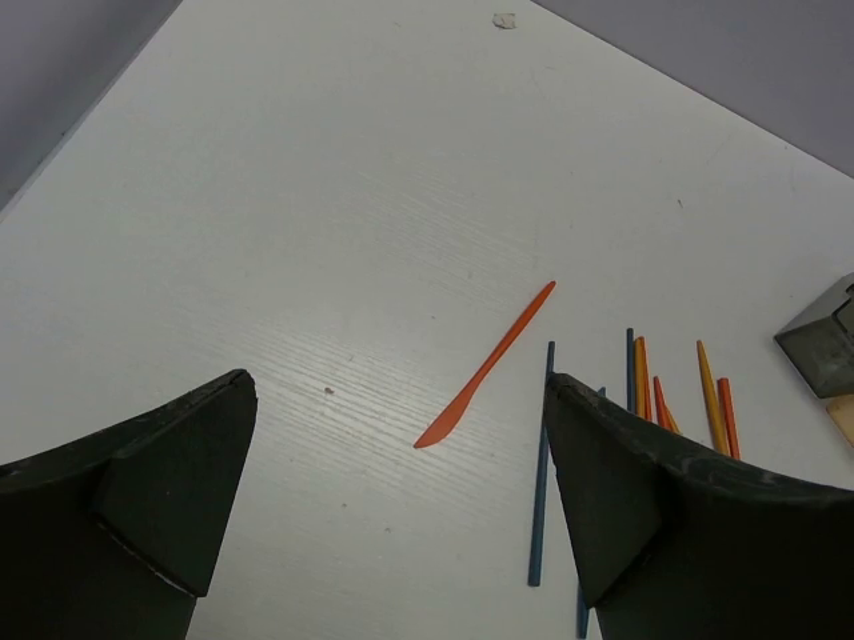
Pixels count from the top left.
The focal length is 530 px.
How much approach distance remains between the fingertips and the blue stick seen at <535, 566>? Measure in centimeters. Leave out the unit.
2.2
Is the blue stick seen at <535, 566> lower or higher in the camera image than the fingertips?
lower
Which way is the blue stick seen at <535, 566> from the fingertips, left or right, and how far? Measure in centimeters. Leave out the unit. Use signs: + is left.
-9.0
